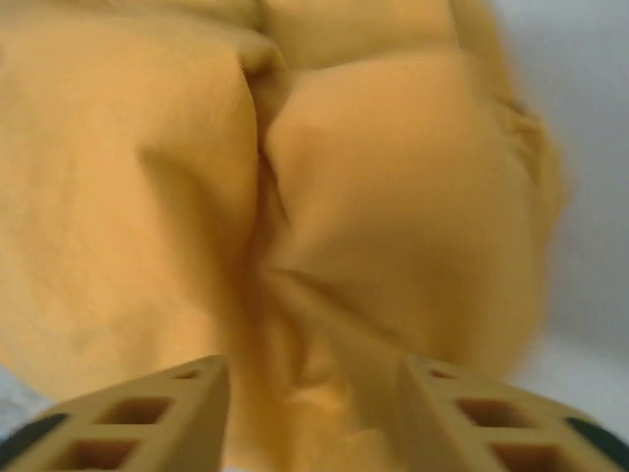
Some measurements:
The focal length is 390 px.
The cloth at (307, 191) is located 5 cm from the end effector's fingertips.
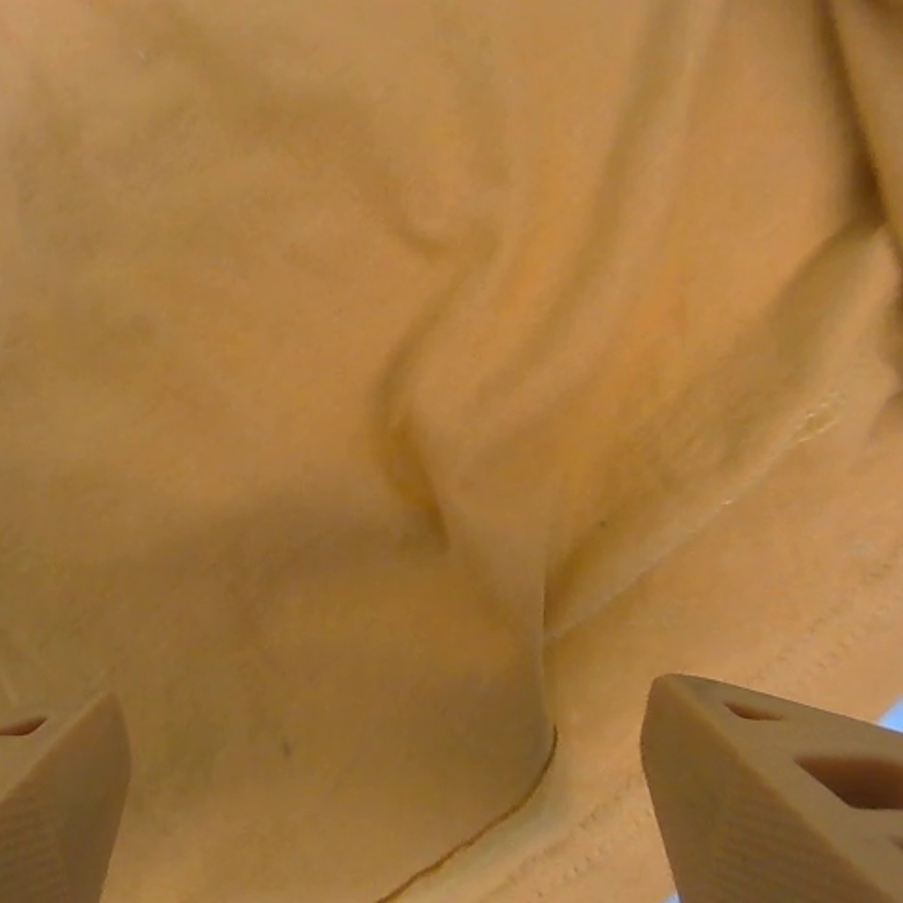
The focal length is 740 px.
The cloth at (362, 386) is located 7 cm from the end effector's fingertips.
